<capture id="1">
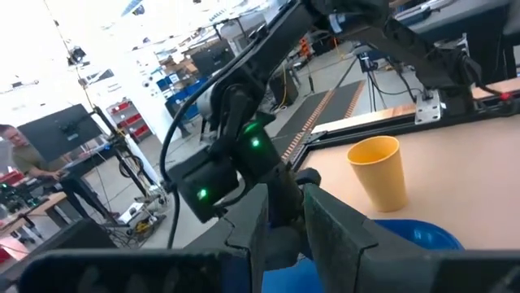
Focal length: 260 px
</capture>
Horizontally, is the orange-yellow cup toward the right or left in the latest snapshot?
right
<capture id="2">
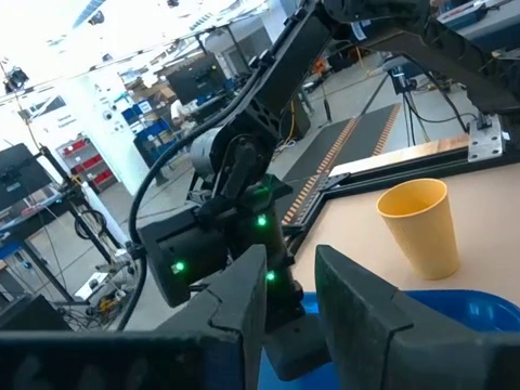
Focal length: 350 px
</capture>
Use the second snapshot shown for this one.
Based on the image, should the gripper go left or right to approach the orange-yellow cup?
right
